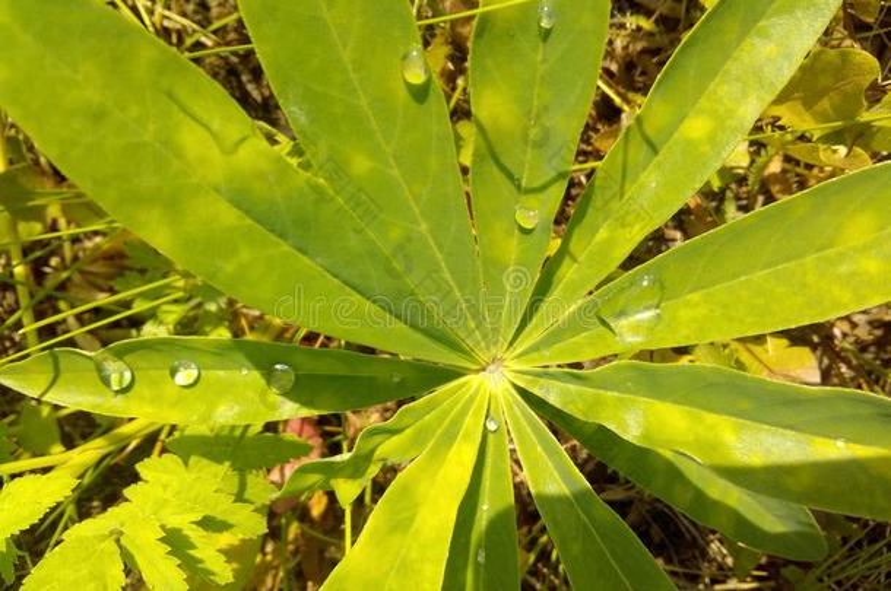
- true length of the green leaflet seen at (700, 492): 44 mm
- direct distance the green leaflet seen at (700, 492)–the dew drop seen at (633, 311): 26 mm
- the green leaflet seen at (700, 492) z-depth: 160 mm
